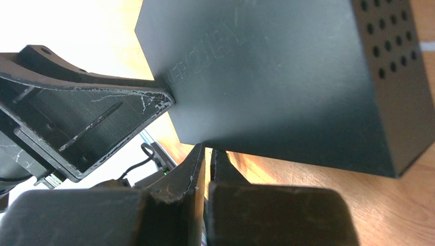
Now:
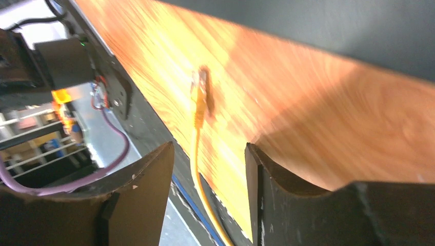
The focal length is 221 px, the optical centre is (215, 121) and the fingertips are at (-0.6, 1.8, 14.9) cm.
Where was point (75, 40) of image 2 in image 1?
[160, 172]
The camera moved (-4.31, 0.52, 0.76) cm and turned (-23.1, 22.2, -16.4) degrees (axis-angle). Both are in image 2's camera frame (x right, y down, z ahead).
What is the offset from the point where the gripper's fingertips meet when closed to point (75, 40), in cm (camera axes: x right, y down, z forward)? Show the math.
Same point in image 1: (160, 172)
Lens distortion: too large to triangulate
Estimated depth ≈ 29.0 cm
Right of the camera ≈ -18.7 cm
Down from the camera ≈ -10.9 cm
From the fingertips = (right, down, depth) - fingertips = (-18.7, -10.9, 29.0) - (-0.6, 1.8, 14.9) = (-18.1, -12.7, 14.1) cm
Is that point where the fingertips would close? no
